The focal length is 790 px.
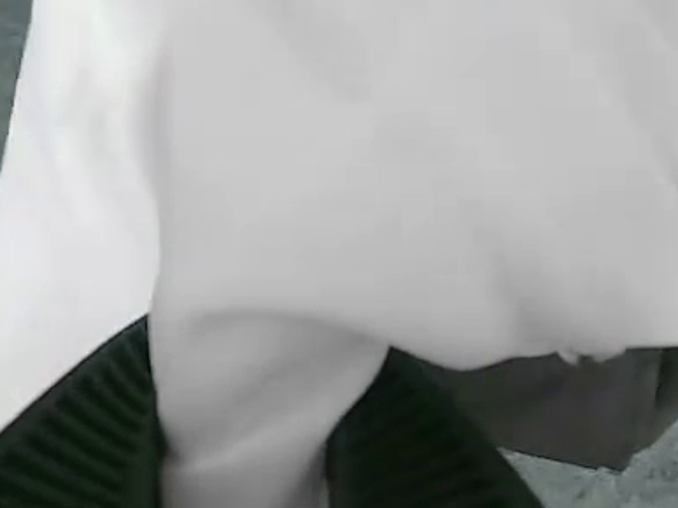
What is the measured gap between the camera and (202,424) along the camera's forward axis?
108 millimetres

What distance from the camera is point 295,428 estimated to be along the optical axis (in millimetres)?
108

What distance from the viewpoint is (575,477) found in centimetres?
25.7

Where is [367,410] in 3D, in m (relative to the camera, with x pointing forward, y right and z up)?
(0.108, 0.004, -0.021)

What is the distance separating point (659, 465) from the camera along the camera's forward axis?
0.841 feet

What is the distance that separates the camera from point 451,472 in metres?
0.096

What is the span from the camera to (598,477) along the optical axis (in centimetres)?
25.7

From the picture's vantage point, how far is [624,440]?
186 millimetres

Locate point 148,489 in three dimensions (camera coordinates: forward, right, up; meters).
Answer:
(0.095, -0.022, -0.028)

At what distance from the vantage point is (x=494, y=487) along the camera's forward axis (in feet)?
0.308

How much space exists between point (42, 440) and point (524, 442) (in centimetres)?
12.4

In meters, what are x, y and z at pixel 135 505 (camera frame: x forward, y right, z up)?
(0.091, -0.023, -0.028)

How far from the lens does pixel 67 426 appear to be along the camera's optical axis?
0.097 m
